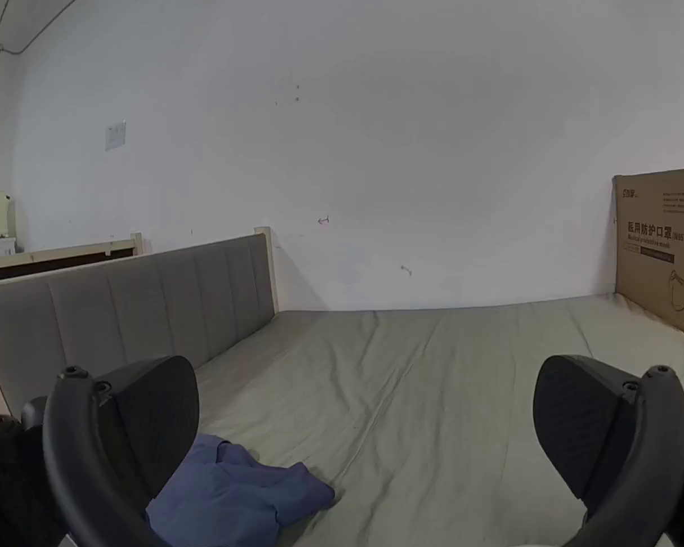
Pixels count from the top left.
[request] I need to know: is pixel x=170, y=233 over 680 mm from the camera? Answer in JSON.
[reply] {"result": true}
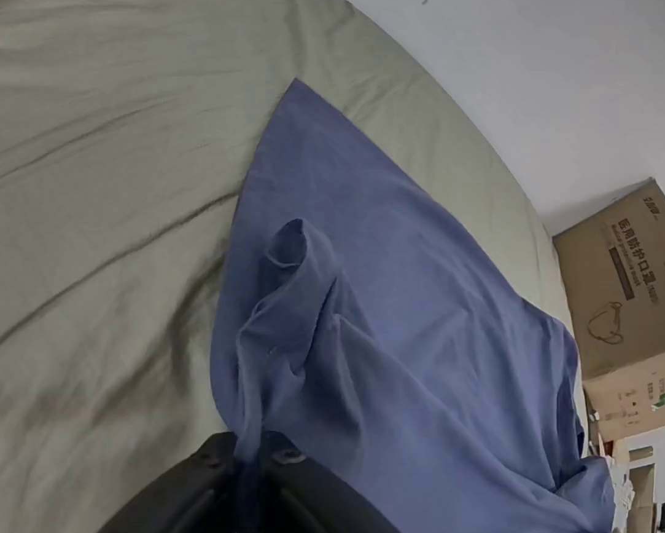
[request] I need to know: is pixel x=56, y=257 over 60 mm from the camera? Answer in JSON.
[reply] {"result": true}
